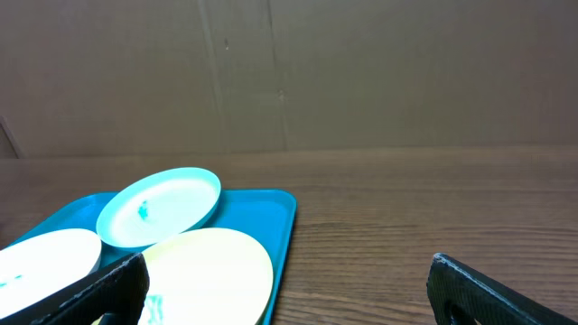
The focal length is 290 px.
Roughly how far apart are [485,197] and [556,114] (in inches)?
10.05

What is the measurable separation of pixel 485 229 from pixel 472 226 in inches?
0.53

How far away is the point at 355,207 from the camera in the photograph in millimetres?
428

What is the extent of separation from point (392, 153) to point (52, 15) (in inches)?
31.01

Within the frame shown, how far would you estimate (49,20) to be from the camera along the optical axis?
650 millimetres

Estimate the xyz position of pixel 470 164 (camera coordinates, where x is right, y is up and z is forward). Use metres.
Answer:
(0.310, -0.006, 0.491)

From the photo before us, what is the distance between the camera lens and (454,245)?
339 millimetres

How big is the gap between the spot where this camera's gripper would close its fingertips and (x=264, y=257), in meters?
0.257

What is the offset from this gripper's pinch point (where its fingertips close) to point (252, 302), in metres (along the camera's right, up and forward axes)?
(-0.034, -0.109, 0.201)

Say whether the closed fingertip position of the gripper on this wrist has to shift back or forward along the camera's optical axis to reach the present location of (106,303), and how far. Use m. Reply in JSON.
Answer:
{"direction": "back", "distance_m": 0.020}

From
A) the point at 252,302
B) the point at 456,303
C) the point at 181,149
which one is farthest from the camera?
the point at 181,149

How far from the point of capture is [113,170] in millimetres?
651

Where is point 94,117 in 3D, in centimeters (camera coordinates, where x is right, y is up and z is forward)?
(-49.0, 11.1, 74.1)

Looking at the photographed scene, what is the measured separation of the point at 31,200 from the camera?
563 mm

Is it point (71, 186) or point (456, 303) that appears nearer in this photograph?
point (456, 303)

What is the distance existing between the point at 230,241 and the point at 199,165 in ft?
0.933

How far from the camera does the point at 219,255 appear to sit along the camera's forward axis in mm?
362

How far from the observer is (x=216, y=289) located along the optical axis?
12.53 inches

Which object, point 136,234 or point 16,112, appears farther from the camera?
point 16,112

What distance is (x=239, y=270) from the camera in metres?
0.337

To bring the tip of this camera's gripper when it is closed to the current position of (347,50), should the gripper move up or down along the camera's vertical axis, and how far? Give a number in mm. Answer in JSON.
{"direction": "up", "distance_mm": 242}

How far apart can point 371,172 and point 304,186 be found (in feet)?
0.390

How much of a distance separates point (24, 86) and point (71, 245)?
0.591 metres

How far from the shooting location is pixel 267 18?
55.3 cm

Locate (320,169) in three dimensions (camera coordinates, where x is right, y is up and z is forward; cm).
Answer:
(6.2, -1.5, 54.3)

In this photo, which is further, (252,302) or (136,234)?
(136,234)

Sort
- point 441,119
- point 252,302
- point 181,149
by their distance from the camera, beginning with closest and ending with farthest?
1. point 252,302
2. point 441,119
3. point 181,149
